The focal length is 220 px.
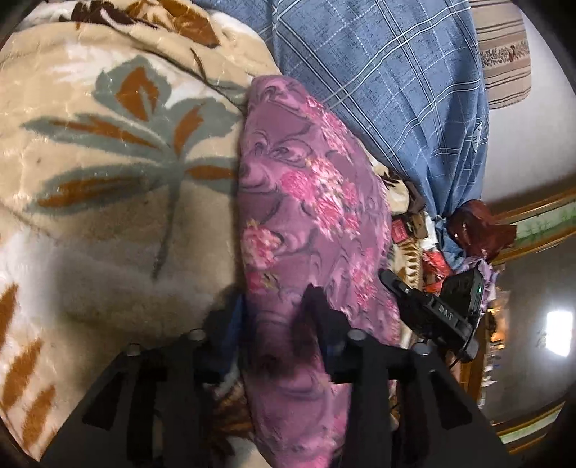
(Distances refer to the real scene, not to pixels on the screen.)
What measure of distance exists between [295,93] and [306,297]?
146 millimetres

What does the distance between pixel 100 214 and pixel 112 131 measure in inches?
1.91

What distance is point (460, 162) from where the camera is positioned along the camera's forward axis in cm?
42.5

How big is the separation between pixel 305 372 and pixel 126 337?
0.086m

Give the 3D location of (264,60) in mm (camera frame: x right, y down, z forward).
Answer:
(-15, -199, 192)

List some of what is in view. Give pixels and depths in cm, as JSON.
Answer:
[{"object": "beige leaf-patterned blanket", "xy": [108, 162], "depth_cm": 8.2}, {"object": "large blue checked cushion", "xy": [378, 72], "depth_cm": 24.7}]

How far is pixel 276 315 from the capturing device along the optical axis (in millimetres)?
103

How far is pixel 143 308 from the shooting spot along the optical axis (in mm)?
83

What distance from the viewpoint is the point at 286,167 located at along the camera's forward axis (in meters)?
0.126

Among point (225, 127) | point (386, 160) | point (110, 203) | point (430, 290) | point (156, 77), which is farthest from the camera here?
point (430, 290)

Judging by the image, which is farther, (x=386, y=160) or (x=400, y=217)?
(x=400, y=217)

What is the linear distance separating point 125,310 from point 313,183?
12.3 centimetres

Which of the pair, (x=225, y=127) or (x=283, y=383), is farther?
(x=225, y=127)

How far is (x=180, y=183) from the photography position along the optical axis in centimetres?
11.3

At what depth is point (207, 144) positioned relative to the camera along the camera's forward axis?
13.5cm

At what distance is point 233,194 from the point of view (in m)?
0.143

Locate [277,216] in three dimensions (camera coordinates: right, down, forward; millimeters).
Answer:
(-1, -11, 117)

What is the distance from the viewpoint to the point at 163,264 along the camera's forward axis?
9.6 centimetres
